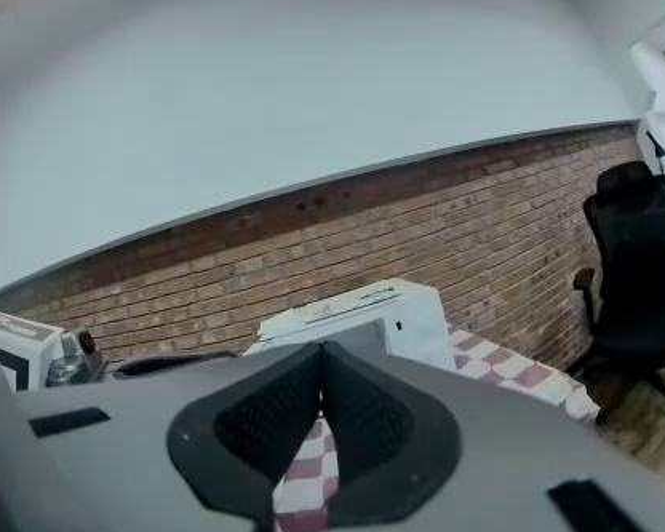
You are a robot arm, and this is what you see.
Taking 100 centimetres as the threshold, is the microwave at <360, 307> beyond it from the camera?
no
The microwave at <360, 307> and the spot at <282, 18>: distance (centimeters)?
127.2
In this image, which is closer: the spot at <286, 96> or the spot at <125, 345>?
spot at <286, 96>
From where this photo was taken, how far away is the spot at <306, 139> (centimeters)?
79.5
depth from camera for the spot at <111, 254>
In centimeters, please.
88.2
Report the depth value at the spot at <215, 98>. In centimeters, please.
75.5
